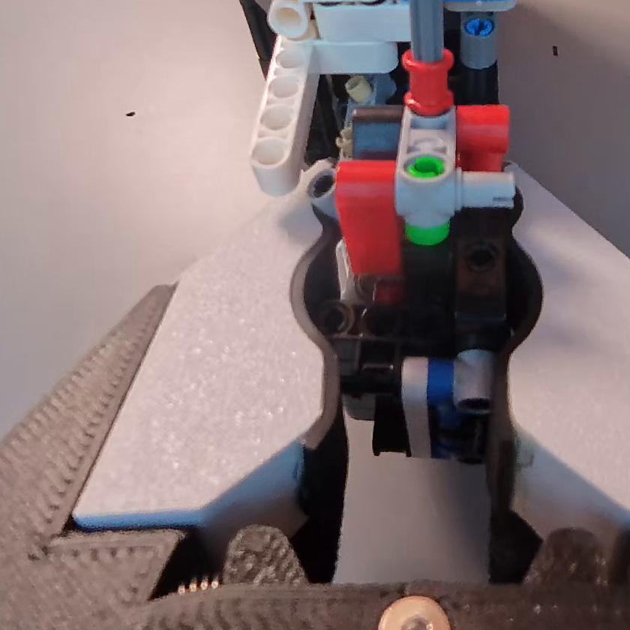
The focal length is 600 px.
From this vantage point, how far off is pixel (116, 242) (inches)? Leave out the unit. 9.1
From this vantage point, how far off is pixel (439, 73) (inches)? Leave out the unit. 3.3
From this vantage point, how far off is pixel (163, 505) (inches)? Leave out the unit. 2.8
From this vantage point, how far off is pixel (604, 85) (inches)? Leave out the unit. 8.8
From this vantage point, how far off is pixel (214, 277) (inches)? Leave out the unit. 3.9
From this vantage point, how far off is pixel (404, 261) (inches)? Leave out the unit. 3.7
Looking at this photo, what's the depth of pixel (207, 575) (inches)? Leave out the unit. 2.9
